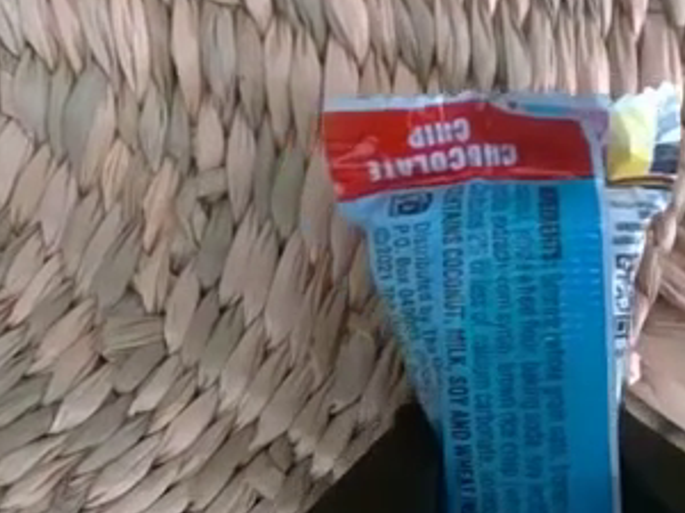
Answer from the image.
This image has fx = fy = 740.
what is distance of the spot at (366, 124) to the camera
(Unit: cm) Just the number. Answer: 9.2
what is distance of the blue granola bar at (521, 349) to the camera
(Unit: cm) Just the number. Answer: 8.4
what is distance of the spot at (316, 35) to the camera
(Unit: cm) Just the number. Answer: 10.5
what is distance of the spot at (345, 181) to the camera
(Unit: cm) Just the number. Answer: 9.3
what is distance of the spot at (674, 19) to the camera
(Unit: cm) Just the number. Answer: 9.8
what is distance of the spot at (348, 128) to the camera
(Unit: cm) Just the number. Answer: 9.3
